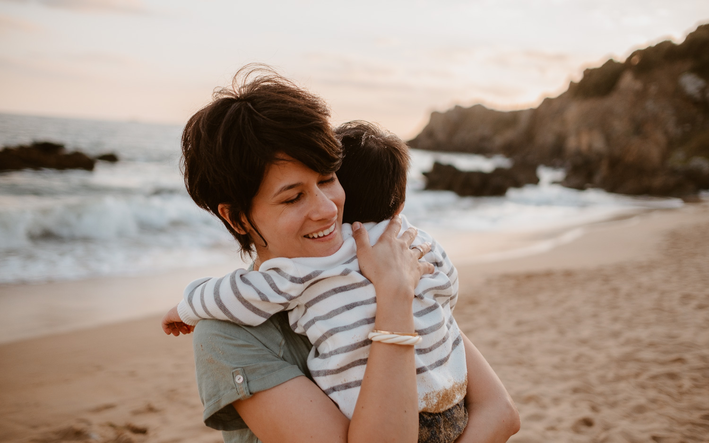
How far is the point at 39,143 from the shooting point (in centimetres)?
2233

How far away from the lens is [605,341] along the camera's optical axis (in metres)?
5.29

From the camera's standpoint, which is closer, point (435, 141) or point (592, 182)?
point (592, 182)

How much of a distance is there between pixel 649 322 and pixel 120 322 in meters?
6.44

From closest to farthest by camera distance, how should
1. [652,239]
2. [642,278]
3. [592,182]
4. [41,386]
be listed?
1. [41,386]
2. [642,278]
3. [652,239]
4. [592,182]

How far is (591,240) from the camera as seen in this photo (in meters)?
11.3

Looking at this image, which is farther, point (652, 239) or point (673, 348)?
point (652, 239)

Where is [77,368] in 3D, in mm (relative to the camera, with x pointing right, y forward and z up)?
(-2756, 4645, -1462)

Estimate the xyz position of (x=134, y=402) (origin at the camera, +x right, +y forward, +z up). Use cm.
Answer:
(-192, 409, -159)

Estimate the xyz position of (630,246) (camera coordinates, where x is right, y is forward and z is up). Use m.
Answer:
(6.16, 10.44, -0.55)

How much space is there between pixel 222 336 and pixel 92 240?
395 inches

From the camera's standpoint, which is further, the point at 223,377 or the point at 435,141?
the point at 435,141

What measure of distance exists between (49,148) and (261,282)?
25.1m

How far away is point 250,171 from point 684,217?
1654 centimetres

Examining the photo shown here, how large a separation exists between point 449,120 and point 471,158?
22.6 meters

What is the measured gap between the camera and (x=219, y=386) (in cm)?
129

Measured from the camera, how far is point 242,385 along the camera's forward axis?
126 centimetres

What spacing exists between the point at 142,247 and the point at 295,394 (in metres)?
9.22

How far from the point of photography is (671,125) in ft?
118

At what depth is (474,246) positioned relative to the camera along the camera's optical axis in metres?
10.8

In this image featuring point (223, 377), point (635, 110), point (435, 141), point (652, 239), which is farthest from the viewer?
point (435, 141)

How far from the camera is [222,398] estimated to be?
4.19ft

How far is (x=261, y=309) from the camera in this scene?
132 cm
